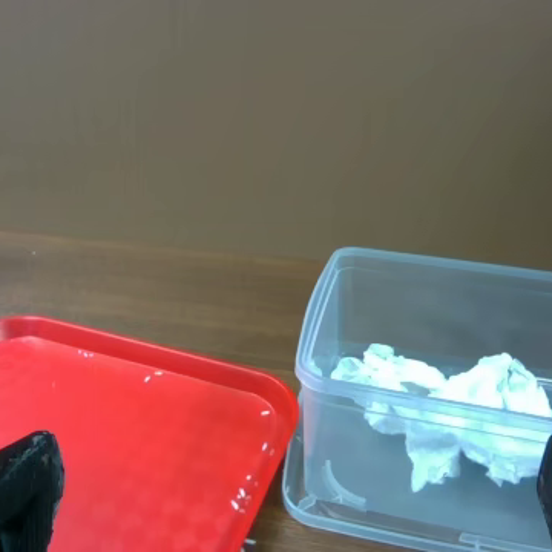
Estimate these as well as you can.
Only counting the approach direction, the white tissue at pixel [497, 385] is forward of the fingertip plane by 219 mm.
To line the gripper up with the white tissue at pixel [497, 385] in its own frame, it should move 139 mm right and 148 mm down.
